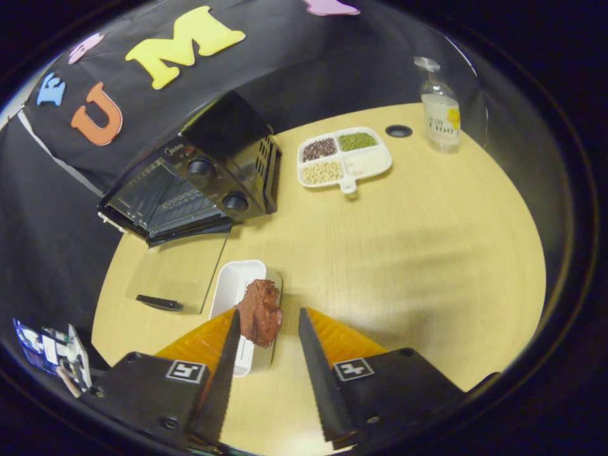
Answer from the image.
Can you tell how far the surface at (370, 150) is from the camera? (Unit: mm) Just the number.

311

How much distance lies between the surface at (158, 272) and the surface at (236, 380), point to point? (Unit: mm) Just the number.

320

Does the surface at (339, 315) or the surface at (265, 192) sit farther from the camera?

surface at (265, 192)

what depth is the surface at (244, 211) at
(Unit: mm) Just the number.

281

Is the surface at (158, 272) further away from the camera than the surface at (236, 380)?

yes

